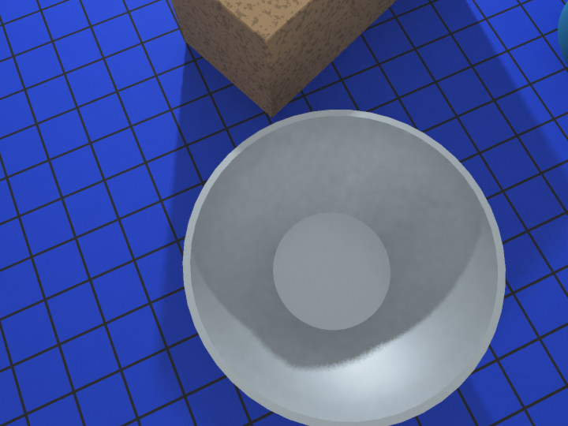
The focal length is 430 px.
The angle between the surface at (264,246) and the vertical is 41°.
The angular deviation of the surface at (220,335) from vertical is 25°.
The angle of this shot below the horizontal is 76°.
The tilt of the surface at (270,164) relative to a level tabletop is 58°.
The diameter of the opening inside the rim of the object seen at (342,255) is 17 centimetres.
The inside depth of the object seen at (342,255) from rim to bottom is 7 centimetres.
